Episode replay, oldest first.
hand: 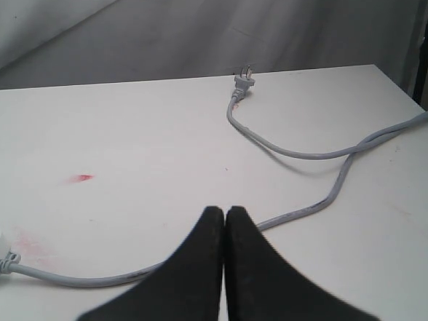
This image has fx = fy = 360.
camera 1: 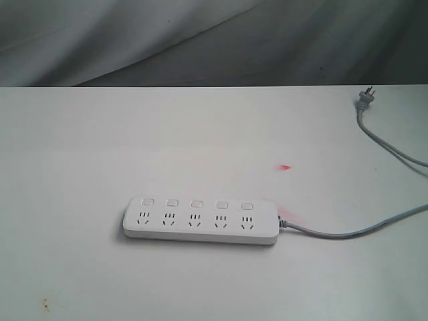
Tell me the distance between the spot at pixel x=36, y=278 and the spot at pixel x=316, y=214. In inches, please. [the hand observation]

approx. 10.7 in

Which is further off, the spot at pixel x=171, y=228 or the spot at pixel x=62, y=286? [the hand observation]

the spot at pixel x=171, y=228

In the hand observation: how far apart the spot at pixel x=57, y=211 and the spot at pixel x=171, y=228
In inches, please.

approx. 5.1 in

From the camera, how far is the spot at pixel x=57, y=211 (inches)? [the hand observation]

approx. 15.7 in

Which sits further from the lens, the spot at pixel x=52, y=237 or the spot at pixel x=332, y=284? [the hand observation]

the spot at pixel x=52, y=237

